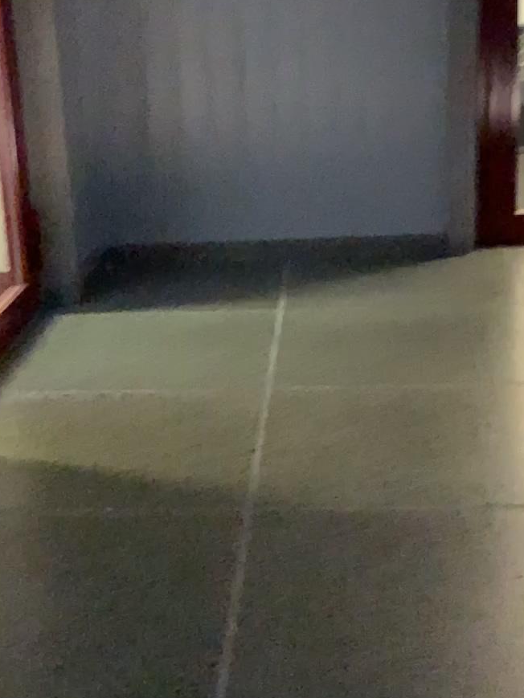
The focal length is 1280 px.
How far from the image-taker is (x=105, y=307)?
12.6ft

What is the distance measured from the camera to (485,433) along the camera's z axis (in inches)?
107

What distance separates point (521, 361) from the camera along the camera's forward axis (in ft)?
10.4

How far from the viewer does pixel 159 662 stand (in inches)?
74.2

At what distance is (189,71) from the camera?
13.6 feet

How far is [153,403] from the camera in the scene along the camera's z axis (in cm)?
296

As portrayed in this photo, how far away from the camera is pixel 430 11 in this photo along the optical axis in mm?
4024

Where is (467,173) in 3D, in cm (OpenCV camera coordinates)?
(67, -57, 419)

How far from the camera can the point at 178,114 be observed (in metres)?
4.18

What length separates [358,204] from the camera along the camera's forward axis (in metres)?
4.24

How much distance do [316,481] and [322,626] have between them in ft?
1.82

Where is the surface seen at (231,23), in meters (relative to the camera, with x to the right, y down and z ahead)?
(-0.10, -1.05, 4.09)

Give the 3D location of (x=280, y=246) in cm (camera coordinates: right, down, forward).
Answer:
(6, -35, 430)
